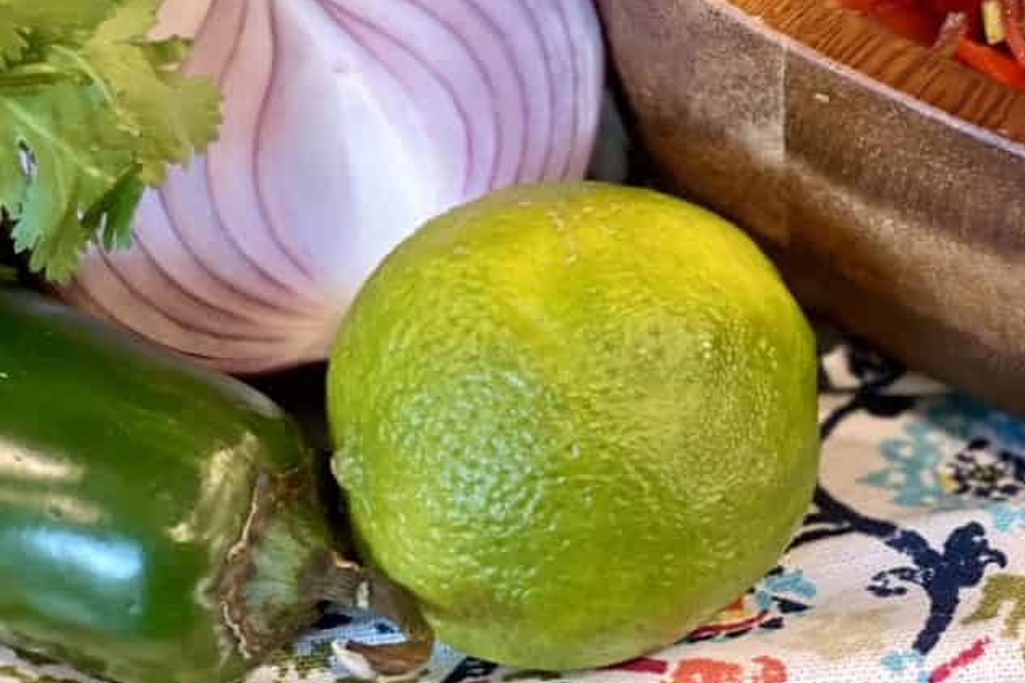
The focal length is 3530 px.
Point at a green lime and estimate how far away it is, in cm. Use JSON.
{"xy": [574, 421], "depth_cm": 41.2}
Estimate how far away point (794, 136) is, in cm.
44.1
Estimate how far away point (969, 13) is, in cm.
45.5
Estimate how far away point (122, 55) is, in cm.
43.9
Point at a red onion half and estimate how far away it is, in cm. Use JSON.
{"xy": [345, 91], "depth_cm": 46.9}
